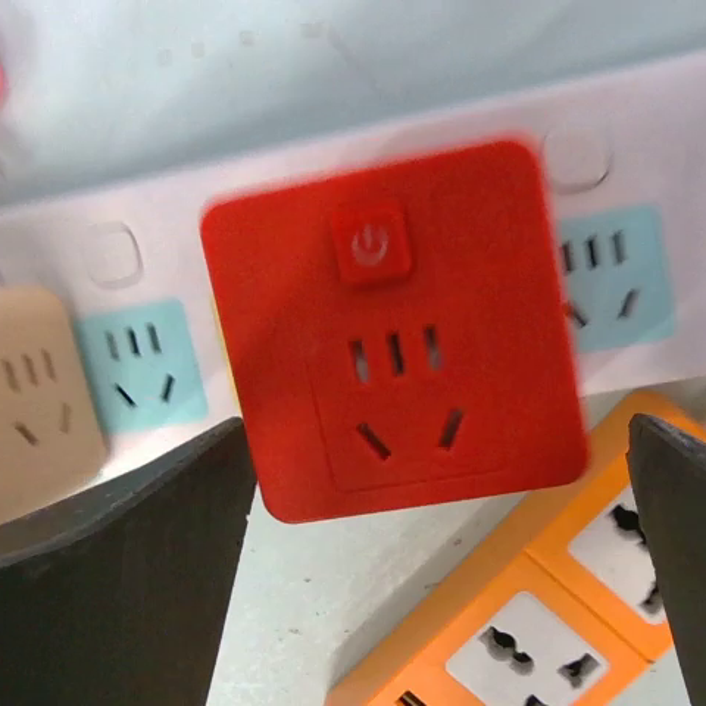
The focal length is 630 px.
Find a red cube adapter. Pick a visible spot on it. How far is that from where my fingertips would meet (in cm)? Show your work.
Where the fingertips would meet: at (441, 428), depth ≈ 14.9 cm
Red cube adapter: at (384, 272), depth ≈ 10.3 cm
Forward = object depth − fingertip depth = 10.3 − 14.9 = -4.6 cm
Right of the fingertips ≈ -0.9 cm
Down from the fingertips ≈ -3.1 cm
Total distance = √(forward² + right² + down²) = √((-4.6)² + (-0.9)² + (-3.1)²) = 5.6 cm
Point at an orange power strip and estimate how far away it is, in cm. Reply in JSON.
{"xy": [536, 631], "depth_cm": 17.4}
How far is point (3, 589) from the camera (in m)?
0.064
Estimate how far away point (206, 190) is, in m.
0.166
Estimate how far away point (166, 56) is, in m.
0.191
